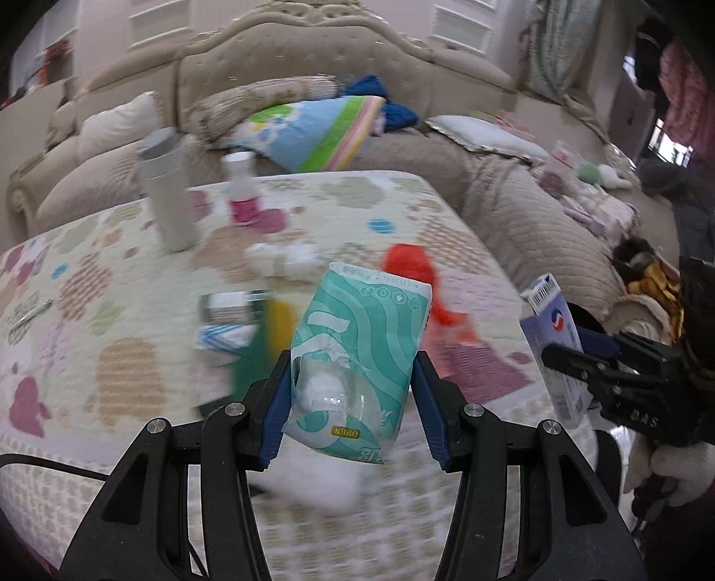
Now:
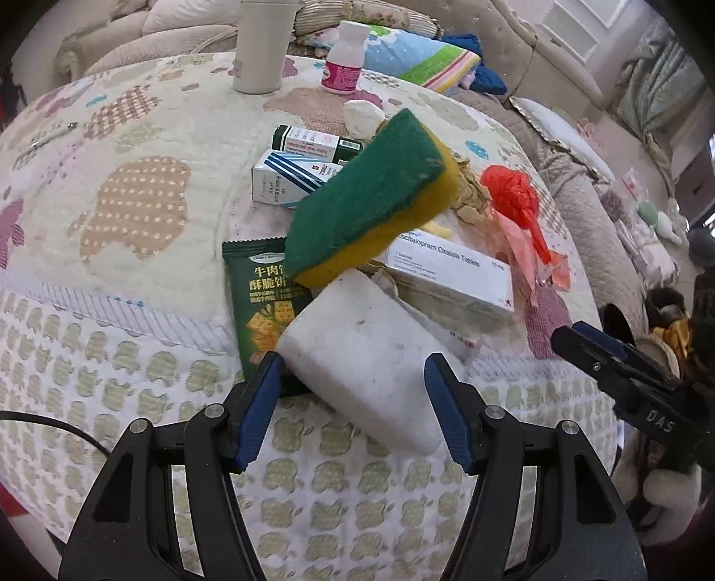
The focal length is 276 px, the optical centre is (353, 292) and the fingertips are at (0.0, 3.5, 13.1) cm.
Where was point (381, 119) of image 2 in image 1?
[275, 255]
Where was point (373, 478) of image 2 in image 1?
[333, 532]
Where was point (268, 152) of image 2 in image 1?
[200, 328]
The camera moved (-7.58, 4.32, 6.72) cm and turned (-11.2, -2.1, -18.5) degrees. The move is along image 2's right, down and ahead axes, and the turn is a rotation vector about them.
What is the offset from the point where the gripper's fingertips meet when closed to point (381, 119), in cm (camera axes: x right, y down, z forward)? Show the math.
In image 1: (275, 255)
Lens distortion: too large to triangulate
Depth ≈ 22.7 cm
Right of the camera ≈ 2.7 cm
Down from the camera ≈ -16.6 cm
Offset = (right, down, depth) − fingertips = (2.7, -16.6, 22.7) − (0.0, 3.5, 13.1) = (2.7, -20.1, 9.6) cm
Would closing now pinch that exact spot? no
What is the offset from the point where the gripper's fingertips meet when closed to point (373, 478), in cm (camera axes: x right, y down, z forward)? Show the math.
In image 1: (333, 532)
Lens distortion: too large to triangulate
Depth ≈ 12.3 cm
Right of the camera ≈ 1.0 cm
Down from the camera ≈ 10.0 cm
Offset = (right, down, depth) − fingertips = (1.0, 10.0, 12.3) − (0.0, 3.5, 13.1) = (1.0, 6.5, -0.8) cm
Would closing now pinch that exact spot? no
